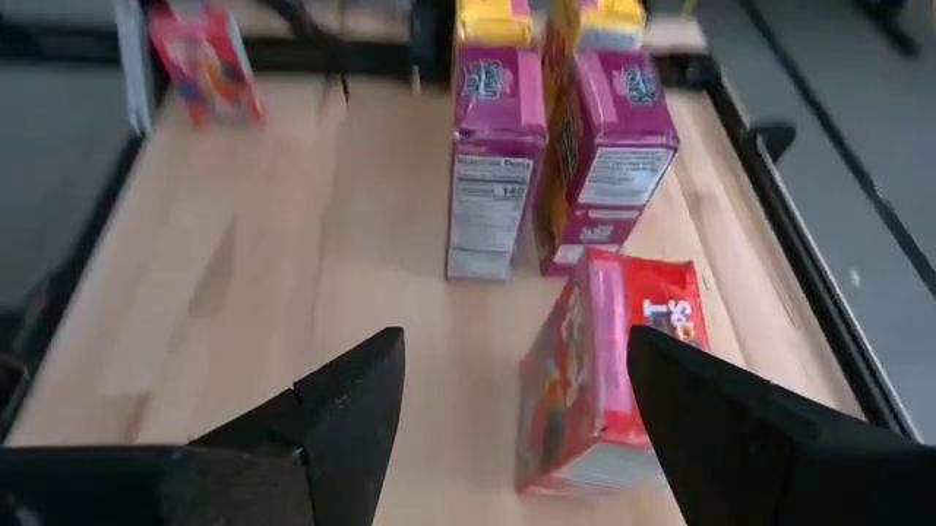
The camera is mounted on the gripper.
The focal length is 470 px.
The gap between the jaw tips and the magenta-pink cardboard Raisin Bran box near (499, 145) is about 124 mm.
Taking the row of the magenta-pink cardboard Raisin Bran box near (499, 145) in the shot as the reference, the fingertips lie below it.
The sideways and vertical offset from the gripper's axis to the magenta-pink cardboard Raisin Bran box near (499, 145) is 1 mm right and 31 mm up.
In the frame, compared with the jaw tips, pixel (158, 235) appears higher.
